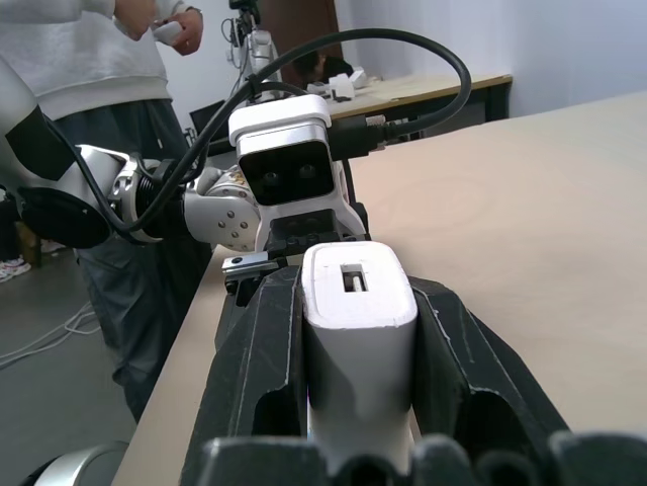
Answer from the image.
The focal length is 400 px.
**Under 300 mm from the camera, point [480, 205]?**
no

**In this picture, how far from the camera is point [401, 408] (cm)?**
Close to 8.0 cm.

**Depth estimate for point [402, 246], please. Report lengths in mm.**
Roughly 367 mm from the viewpoint.

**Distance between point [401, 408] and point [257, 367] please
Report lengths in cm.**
Approximately 3.6 cm.

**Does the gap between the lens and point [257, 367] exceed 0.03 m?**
yes

